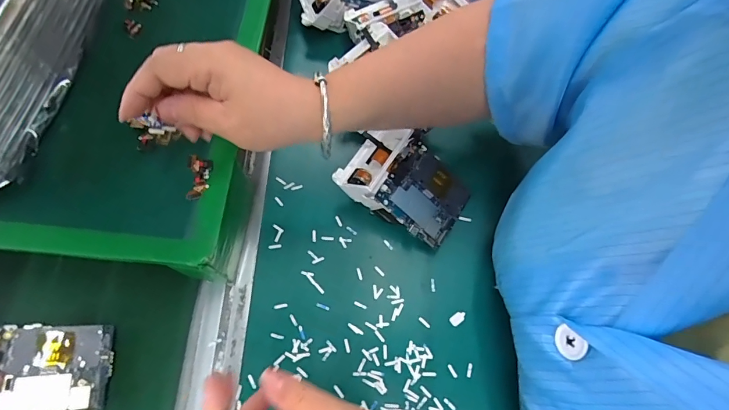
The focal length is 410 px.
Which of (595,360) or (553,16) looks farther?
(553,16)

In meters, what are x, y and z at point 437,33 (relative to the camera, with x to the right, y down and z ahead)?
(0.053, -0.126, 0.299)

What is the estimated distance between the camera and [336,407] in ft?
0.763

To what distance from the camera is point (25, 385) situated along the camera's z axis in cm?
30.0

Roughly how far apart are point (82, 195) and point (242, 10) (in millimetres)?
219

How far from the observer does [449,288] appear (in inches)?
14.74

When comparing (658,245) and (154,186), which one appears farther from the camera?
(154,186)

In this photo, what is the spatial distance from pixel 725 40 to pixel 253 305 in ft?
1.155

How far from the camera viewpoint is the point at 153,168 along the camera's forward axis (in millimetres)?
310

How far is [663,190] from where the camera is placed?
7.95 inches

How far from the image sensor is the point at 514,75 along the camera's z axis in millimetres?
288

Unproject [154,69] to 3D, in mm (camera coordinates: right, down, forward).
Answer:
(-128, -83, 248)

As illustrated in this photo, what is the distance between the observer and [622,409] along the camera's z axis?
194mm

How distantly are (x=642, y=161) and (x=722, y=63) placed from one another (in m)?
0.053

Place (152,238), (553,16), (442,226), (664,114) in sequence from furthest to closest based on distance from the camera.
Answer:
(442,226) → (152,238) → (553,16) → (664,114)

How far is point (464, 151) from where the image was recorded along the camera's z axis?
1.420 feet

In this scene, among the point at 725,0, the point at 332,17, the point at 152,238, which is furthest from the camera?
the point at 332,17

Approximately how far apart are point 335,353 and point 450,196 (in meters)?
0.175

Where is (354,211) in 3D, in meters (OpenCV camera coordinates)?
(-0.010, 0.007, 0.397)

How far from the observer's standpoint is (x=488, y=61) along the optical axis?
29.3cm

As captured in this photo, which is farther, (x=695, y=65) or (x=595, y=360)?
(x=595, y=360)

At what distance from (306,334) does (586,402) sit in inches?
8.59

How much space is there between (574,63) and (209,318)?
1.122 ft
